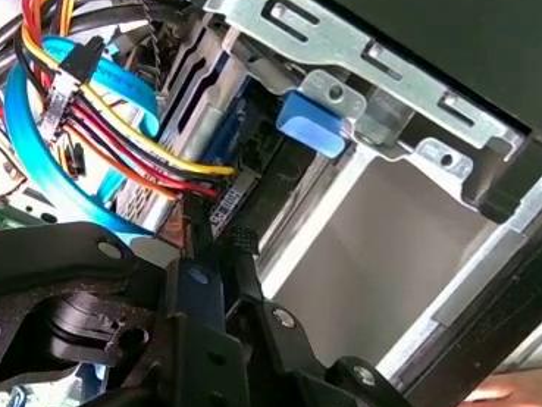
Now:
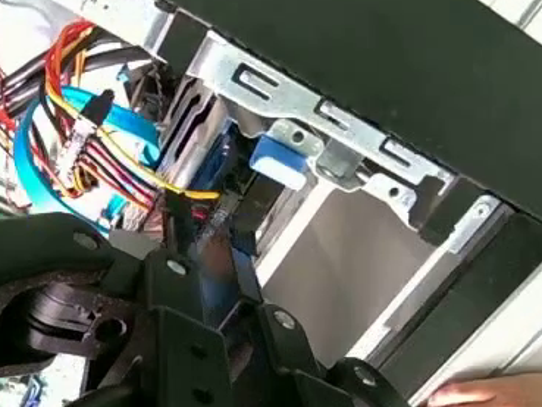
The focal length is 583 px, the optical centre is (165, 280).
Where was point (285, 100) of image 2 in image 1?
[326, 42]
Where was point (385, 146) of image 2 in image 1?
[445, 100]
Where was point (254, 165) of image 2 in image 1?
[282, 127]
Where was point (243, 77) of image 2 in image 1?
[275, 11]
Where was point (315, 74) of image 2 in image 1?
[369, 2]
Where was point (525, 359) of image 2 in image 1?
[541, 353]
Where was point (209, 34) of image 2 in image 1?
out of view
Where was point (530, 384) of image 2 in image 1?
out of view
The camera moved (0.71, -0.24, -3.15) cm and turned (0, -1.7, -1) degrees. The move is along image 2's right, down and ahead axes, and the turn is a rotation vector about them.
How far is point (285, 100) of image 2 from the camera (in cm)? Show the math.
In image 1: (326, 42)
Lens distortion: small
With the camera's turn undone = (326, 42) rotated by (0, 1.7, 1) degrees = (349, 43)
Disparity in x = 349 - 285 = 64 px
Pixels from centre = 349 - 165 = 184 px
Depth = (focal length * move right - pixels from centre * move ahead) / disparity = (583 * 0.71 - 184 * (-3.15)) / 64 = (413.93 - (-579.6)) / 64 = 993.53 / 64 = 15.5 cm
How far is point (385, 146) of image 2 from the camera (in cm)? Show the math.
In image 1: (445, 100)
Lens distortion: small
With the camera's turn undone = (445, 100) rotated by (0, 1.7, 1) degrees = (470, 102)
Disparity in x = 470 - 385 = 85 px
Pixels from centre = 470 - 165 = 305 px
Depth = (focal length * move right - pixels from centre * move ahead) / disparity = (583 * 0.71 - 305 * (-3.15)) / 85 = (413.93 - (-960.75)) / 85 = 1374.68 / 85 = 16.2 cm
